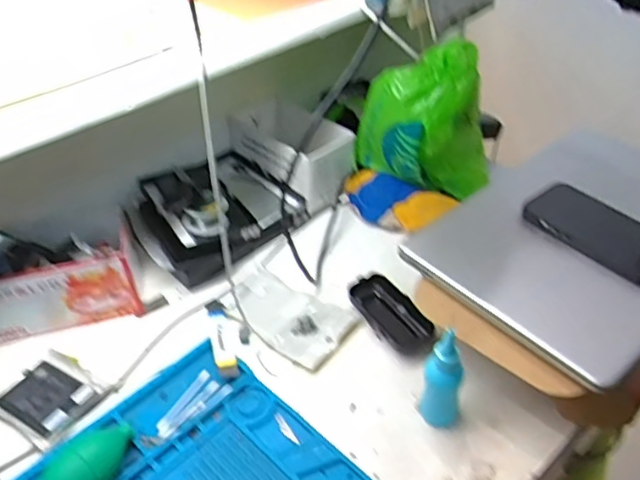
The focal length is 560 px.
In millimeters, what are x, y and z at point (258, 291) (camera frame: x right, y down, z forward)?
(-75, 63, 683)

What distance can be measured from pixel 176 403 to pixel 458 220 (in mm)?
386

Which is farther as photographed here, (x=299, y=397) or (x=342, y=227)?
(x=342, y=227)

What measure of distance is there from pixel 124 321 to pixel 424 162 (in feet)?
1.423

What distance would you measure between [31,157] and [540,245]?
0.620 meters

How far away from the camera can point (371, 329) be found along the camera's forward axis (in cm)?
63.4

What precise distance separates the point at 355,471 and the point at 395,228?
13.55 inches

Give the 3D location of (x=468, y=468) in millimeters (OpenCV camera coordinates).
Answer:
(134, 207, 516)

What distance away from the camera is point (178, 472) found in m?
0.514

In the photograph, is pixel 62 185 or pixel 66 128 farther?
pixel 62 185

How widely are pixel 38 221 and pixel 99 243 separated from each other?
3.16 inches

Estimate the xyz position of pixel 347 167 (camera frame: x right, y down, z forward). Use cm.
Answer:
(3.9, -10.5, 81.0)

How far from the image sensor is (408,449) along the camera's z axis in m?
0.532

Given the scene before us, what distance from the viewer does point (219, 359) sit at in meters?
0.596

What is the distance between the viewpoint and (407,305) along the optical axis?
639 mm

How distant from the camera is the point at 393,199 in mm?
802

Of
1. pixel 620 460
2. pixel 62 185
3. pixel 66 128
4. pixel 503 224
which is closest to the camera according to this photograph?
pixel 66 128

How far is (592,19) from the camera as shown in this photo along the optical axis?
0.630 m

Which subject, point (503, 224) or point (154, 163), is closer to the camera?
point (503, 224)

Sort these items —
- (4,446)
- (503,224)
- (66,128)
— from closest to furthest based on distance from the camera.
(66,128) → (4,446) → (503,224)

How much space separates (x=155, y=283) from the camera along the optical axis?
0.704 m

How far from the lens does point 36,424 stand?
0.551 metres

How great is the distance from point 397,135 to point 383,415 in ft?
1.166
